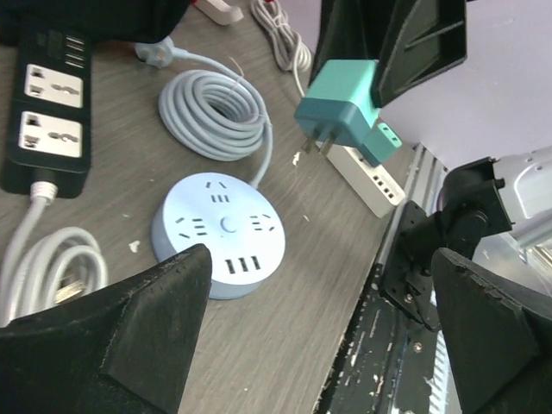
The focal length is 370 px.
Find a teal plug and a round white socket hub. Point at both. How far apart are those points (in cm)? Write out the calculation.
Teal plug: at (335, 116), depth ≈ 20.1 cm
Round white socket hub: at (216, 213), depth ≈ 30.9 cm
Gap in the image plane ≈ 11.1 cm
Depth gap = 30.9 − 20.1 = 10.8 cm
Total distance = √(gap in the image plane² + depth gap²) = √(11.1² + 10.8²) = 15.5 cm
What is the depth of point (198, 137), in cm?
35.4
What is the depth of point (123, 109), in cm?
34.6
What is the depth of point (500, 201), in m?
0.383
